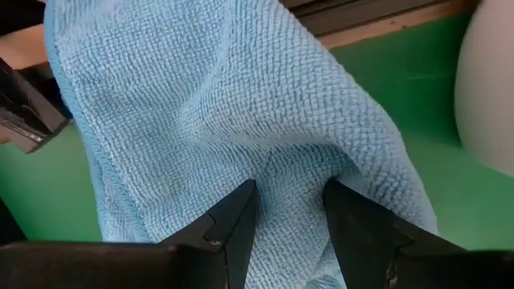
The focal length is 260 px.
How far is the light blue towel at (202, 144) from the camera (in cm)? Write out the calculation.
Physical span ~ 11.7 cm
Endpoints: (85, 144), (402, 144)
Apparent span = 402 - 85 = 317 px
Depth = focal length * physical span / apparent span = 260 * 11.7 / 317 = 9.6 cm
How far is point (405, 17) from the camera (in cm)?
11.4
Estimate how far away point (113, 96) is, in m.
0.097
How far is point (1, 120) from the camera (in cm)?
9.9
